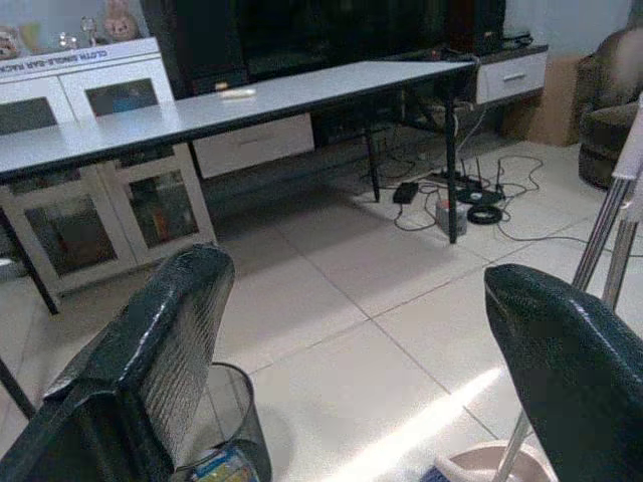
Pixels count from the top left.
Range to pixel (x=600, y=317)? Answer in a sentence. I'd estimate 7.0 centimeters.
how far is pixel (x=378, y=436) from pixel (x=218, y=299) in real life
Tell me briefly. Somewhere around 97.9 centimeters.
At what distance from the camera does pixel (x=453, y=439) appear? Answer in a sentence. I'd say 92.1 centimeters.
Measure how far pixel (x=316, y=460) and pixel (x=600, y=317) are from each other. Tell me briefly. About 98.3 centimeters.
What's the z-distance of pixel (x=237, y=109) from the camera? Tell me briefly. About 119.3 centimeters.
